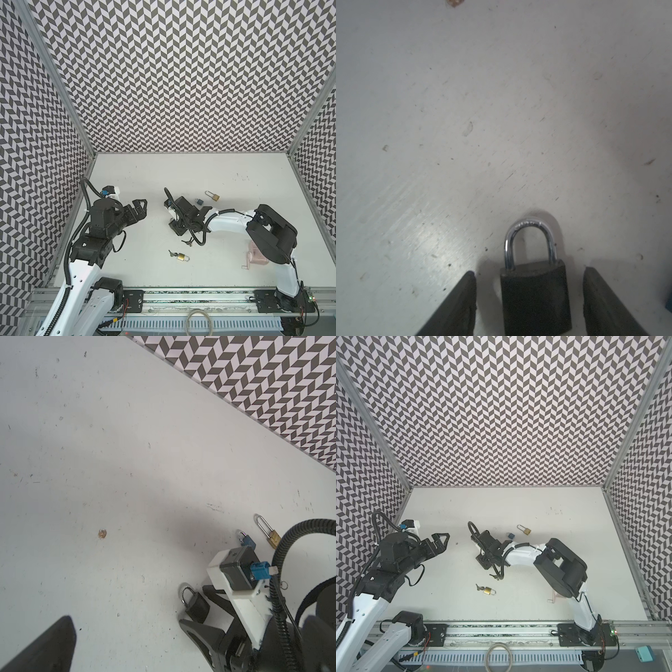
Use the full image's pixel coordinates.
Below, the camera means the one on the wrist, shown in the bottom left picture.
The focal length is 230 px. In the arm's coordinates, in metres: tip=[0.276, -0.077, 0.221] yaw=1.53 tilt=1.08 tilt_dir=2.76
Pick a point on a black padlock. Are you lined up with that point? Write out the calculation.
Black padlock: at (195, 604)
Where the gripper would land if lowered straight down: (80, 633)
Error right in the picture ~ 0.142 m
Error up in the picture ~ 0.034 m
Picture right, in the arm's axes = (cos(yaw), sin(yaw)) = (cos(1.53), sin(1.53)) = (0.041, 0.999)
Picture up, in the arm's axes = (-sin(yaw), cos(yaw)) = (-0.999, 0.041)
Move = error right * picture right + error up * picture up = 0.142 * (0.041, 0.999) + 0.034 * (-0.999, 0.041) = (-0.028, 0.143) m
New position = tip + move = (0.276, -0.077) + (-0.028, 0.143) = (0.248, 0.066) m
Distance to move = sqrt((-0.028)**2 + 0.143**2) = 0.146 m
Lined up (within 0.02 m)? 0.146 >= 0.02, so no
